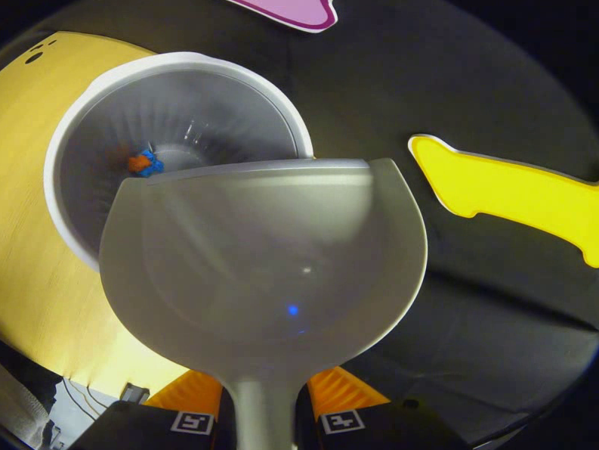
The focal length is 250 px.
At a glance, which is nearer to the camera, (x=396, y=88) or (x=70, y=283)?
(x=396, y=88)

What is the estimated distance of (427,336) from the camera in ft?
1.680

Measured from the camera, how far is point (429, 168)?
0.882 ft

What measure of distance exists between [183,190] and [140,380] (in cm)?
46.1

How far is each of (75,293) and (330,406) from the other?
436 millimetres

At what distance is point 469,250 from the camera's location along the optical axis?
0.376m

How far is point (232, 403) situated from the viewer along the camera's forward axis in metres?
0.073

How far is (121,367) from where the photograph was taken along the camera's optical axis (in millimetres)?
290

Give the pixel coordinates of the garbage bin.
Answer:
(81,128)

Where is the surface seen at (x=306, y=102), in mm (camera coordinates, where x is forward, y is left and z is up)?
(286, -15, 185)

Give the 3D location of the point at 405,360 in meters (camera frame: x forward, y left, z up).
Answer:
(0.531, -0.313, -0.408)

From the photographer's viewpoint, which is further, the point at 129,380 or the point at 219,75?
the point at 129,380

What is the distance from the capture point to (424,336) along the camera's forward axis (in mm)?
518

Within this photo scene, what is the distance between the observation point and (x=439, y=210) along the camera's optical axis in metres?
0.343

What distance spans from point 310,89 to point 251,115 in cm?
9.0

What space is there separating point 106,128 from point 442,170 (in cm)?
37.0

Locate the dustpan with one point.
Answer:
(262, 265)

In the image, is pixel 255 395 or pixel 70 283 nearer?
pixel 255 395

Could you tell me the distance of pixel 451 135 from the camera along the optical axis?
0.644 ft
